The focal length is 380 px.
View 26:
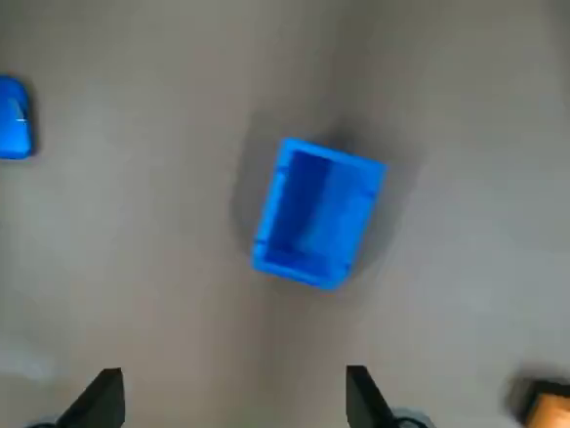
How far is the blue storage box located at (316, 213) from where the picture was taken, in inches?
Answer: About 19.8 in from the camera.
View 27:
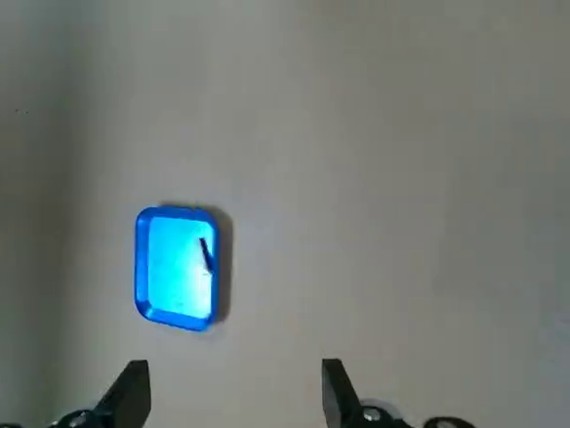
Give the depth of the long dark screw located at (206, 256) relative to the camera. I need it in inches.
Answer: That's 13.0 in.
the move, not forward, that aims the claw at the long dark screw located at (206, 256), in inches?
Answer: 1.5 in to the left and 0.6 in up, roughly.
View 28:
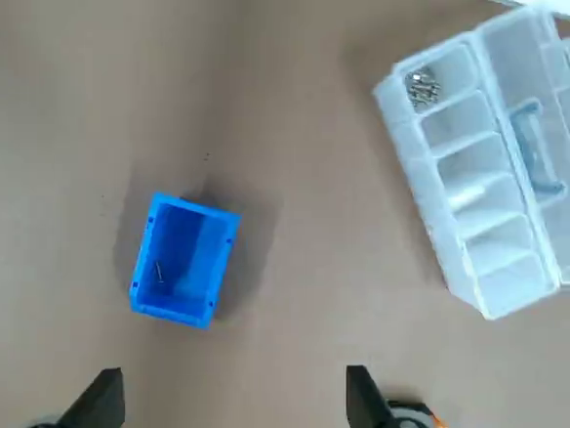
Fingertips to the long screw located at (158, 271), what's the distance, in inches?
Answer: approx 16.9 in
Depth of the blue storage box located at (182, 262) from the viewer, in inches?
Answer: That's 22.4 in.
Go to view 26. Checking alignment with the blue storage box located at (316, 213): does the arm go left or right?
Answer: My answer: right.
